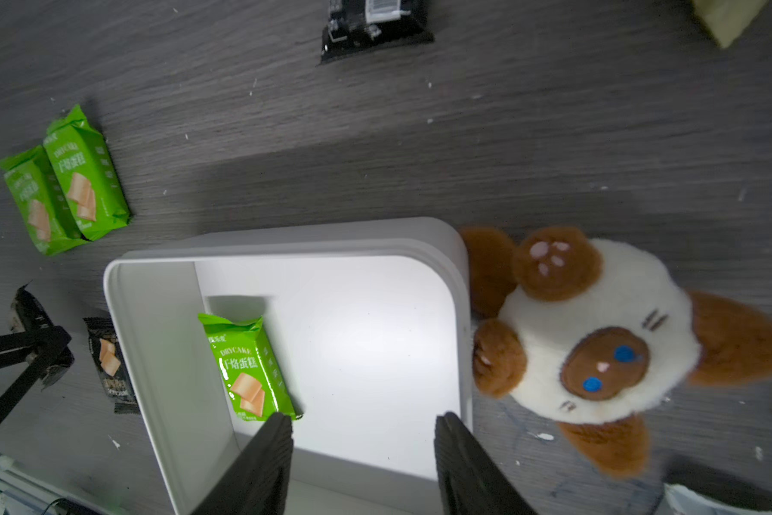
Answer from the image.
TCP correction for the plush toy located at (594, 334) ... right by 79 mm, up by 19 mm
the green packet located at (241, 349) along-axis offset from the gripper tips ... 79 mm
gripper advance to level with the plush toy located at (594, 334) ... 19 mm
forward gap from the fingertips along the approach axis to the black cookie packet located at (103, 343) ... 123 mm
the green packet located at (241, 349) left or right of hand ... left
L/R of the black cookie packet located at (103, 343) w.r.t. gripper ... left
